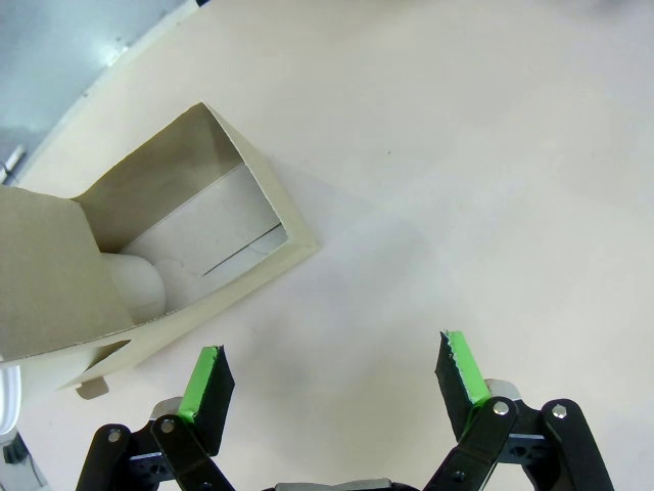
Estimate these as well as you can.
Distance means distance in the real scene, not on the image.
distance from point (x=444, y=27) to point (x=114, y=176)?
approximately 10.3 in

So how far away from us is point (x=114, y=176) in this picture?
approximately 7.5 in

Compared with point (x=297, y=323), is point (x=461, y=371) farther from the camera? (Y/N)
N

